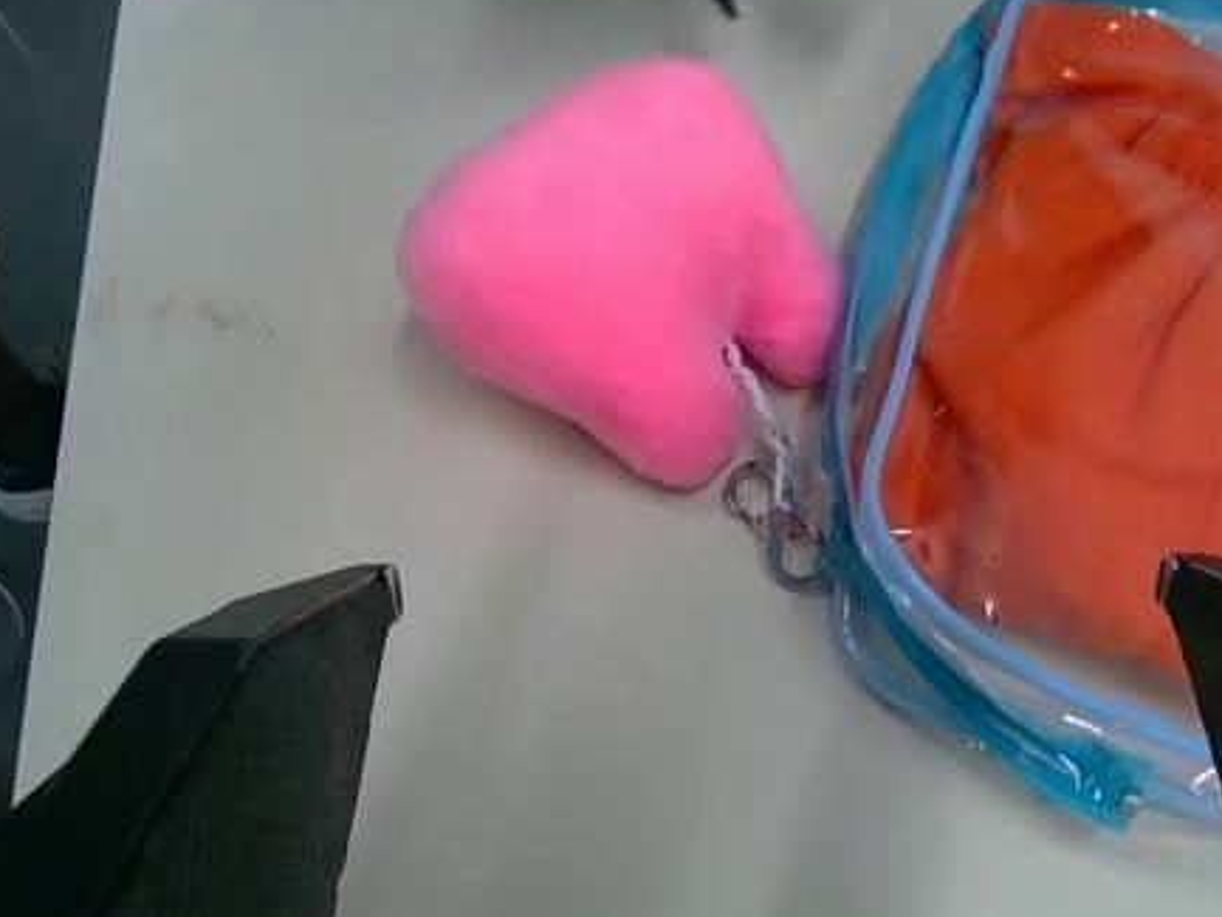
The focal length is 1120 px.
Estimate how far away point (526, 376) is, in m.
0.233
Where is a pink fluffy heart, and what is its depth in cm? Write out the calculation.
Pixel: (625, 235)
Endpoints: (508, 388), (773, 150)
Size in pixels = √((773 − 508)² + (388 − 150)²) = 356 px
Actual size ≈ 8.0 cm
Distance from the camera = focal length × actual size ÷ size in pixels = 1120 × 8.0 ÷ 356 = 25.2 cm
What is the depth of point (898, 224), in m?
0.264
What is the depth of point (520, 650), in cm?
23.1
